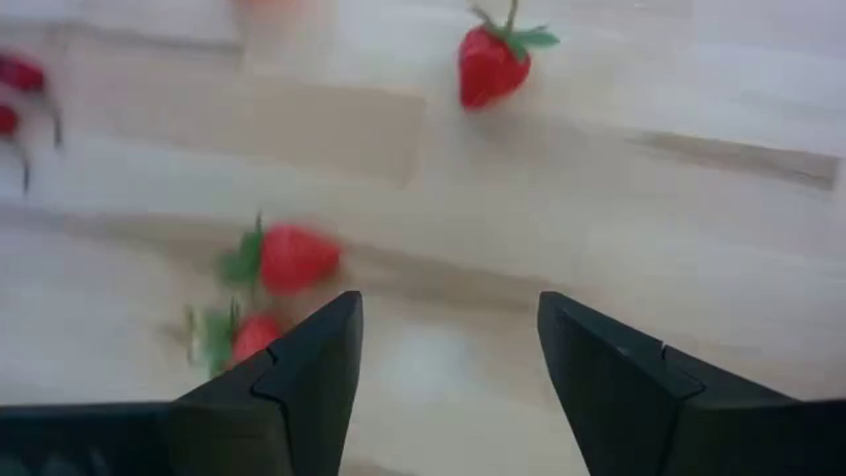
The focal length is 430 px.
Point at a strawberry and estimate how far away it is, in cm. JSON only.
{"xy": [495, 60], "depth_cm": 17.6}
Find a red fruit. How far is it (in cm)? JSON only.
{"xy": [300, 255], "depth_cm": 18.6}
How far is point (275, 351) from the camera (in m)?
0.07
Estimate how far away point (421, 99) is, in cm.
20.5
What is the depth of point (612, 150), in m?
0.19
